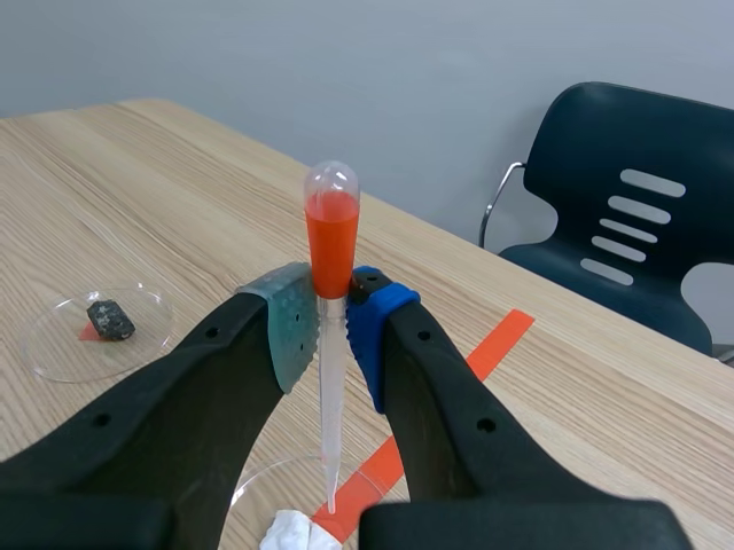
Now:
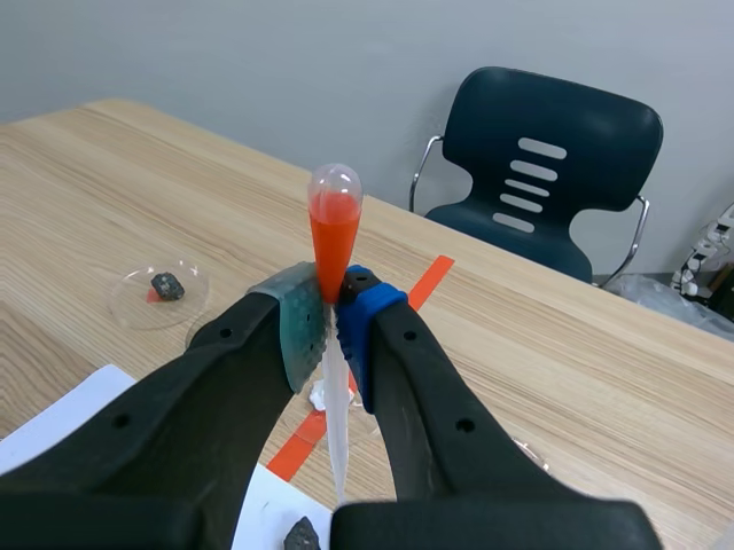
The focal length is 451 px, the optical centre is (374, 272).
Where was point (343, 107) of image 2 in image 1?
[411, 125]
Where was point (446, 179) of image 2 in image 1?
[526, 214]
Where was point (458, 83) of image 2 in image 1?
[549, 101]
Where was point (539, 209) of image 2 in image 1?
[642, 257]
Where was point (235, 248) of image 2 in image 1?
[227, 273]
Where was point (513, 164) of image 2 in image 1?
[612, 200]
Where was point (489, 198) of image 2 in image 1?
[577, 240]
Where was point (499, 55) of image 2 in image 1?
[602, 69]
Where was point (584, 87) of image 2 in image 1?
[717, 107]
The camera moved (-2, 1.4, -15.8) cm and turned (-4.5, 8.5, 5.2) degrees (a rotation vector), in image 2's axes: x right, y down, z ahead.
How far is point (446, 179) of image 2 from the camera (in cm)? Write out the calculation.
Same point in image 1: (526, 214)
Lens distortion: small
Without the rotation = (526, 214) rotated by (4.5, -8.5, -5.2) degrees = (449, 170)
Disparity in y = 170 - 179 = -9 px, too small to triangulate
Depth: about 119.9 cm
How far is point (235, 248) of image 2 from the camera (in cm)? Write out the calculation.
Same point in image 1: (227, 273)
Lens distortion: small
Without the rotation = (227, 273) rotated by (4.5, -8.5, -5.2) degrees = (147, 254)
Disparity in x = 147 - 235 = -88 px
Pixels from centre = 147 - 374 = -227 px
Depth = (focal length * move right - pixels from centre * move ahead) / disparity = (451 * (-2) - (-227) * (-15.8)) / (-88) = (-902 - 3586.6) / (-88) = -4488.6 / (-88) = 51.0 cm
